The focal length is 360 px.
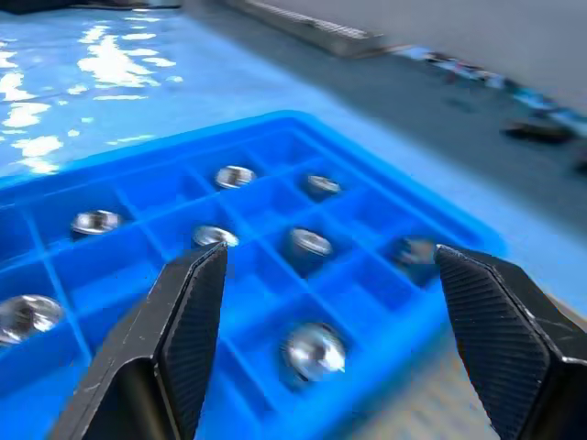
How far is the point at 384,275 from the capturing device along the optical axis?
0.207 metres

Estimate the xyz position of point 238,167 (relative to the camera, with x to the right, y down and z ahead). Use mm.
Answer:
(-38, -42, 273)

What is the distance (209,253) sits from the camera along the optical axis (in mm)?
90

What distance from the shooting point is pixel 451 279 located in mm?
95

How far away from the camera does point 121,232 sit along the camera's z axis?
20.4cm

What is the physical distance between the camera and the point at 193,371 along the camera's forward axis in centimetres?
7.1

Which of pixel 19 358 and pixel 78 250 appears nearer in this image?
pixel 19 358

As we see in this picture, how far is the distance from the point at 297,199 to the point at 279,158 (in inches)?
2.13

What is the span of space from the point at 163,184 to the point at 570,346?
0.232 meters

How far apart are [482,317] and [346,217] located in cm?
17.7

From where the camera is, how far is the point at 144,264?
21.7cm

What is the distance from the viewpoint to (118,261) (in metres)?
0.209

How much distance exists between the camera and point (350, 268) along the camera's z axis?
0.212 m

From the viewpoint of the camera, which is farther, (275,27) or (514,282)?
(275,27)

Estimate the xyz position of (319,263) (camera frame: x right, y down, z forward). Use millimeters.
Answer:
(19, 24, 219)

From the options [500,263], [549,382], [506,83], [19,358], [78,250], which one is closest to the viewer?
[549,382]

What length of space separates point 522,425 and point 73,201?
0.761ft

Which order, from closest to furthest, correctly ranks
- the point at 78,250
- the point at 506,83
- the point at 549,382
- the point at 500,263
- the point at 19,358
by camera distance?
the point at 549,382
the point at 500,263
the point at 19,358
the point at 78,250
the point at 506,83

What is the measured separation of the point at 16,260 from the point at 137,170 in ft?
0.281

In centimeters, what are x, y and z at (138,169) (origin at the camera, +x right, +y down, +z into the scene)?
(-9.6, -3.5, 23.1)

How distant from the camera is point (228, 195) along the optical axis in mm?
241

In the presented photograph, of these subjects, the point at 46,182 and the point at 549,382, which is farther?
the point at 46,182

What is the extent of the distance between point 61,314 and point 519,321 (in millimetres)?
191
